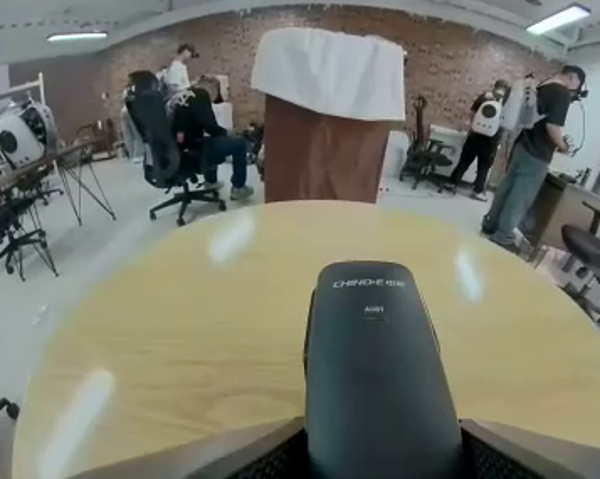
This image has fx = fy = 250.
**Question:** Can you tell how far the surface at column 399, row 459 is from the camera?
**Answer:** Approximately 6.5 centimeters

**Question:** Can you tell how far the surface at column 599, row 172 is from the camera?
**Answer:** Approximately 181.1 centimeters

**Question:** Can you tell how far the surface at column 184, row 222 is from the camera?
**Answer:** Approximately 210.3 centimeters

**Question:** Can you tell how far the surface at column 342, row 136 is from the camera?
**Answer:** Approximately 79.1 centimeters

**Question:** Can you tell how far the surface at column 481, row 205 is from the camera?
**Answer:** Approximately 282.8 centimeters

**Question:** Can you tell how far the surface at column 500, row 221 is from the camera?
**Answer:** Approximately 183.4 centimeters

